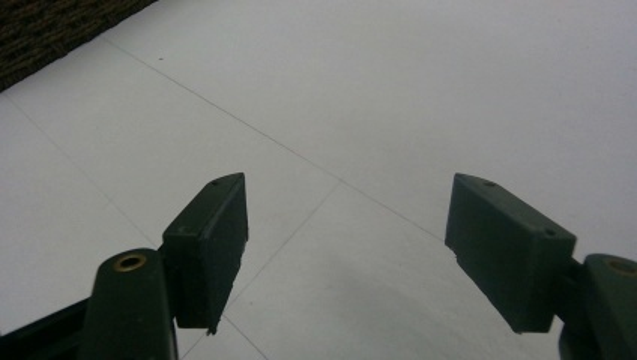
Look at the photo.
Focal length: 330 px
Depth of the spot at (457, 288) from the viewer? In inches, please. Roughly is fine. 6
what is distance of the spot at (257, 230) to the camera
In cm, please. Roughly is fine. 17
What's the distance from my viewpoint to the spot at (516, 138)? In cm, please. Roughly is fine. 19
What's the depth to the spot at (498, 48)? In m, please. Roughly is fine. 0.24
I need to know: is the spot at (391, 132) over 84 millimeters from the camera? Yes
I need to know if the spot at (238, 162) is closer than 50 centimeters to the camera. Yes
